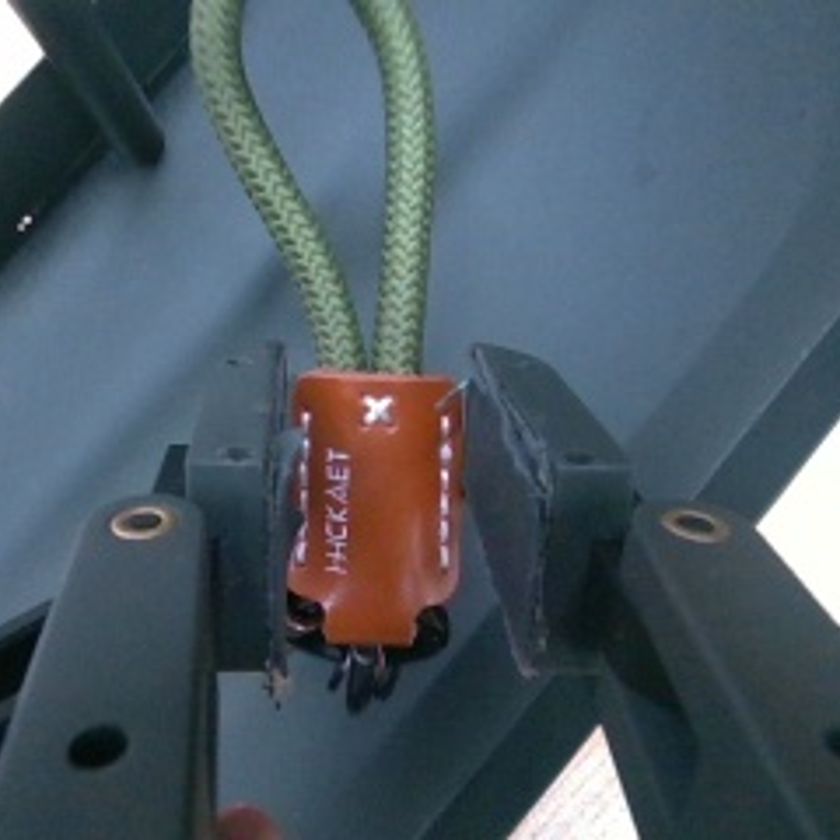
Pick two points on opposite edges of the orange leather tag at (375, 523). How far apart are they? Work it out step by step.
Physical size ≈ 3.2 cm
Edges: (371, 641), (381, 375)
Size in the image = √((381 − 371)² + (641 − 375)²) = 266 px
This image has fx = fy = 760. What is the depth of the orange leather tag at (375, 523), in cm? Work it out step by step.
Distance = focal length × physical size ÷ size in the image = 760 × 3.2 ÷ 266 = 9.1 cm
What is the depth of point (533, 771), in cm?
14.7
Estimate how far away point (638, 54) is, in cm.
17.1
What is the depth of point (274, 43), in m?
0.177
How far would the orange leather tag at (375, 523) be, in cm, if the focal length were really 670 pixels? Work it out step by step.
Distance = focal length × physical size ÷ size in the image = 670 × 3.2 ÷ 266 = 8.1 cm
